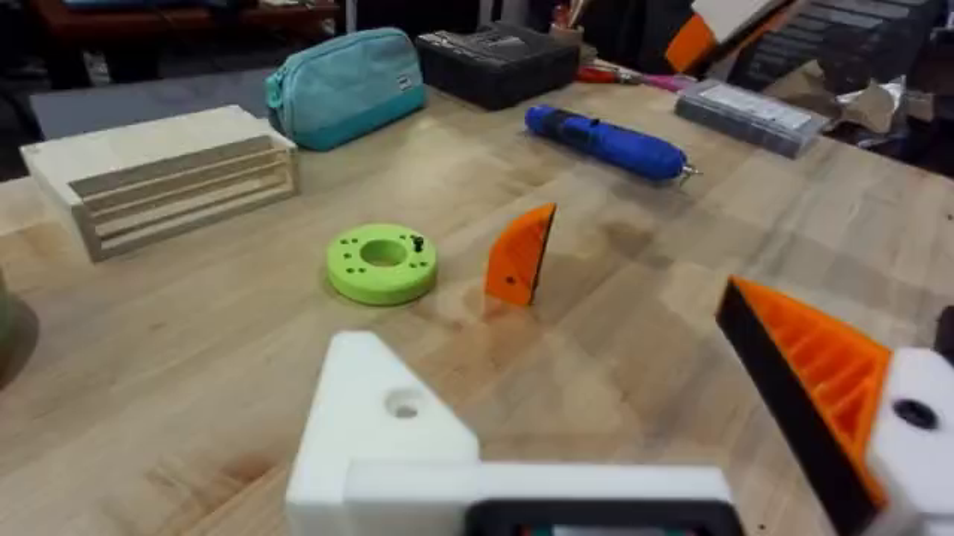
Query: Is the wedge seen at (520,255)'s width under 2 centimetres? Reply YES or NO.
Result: NO.
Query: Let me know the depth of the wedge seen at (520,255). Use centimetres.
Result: 41.0 centimetres.
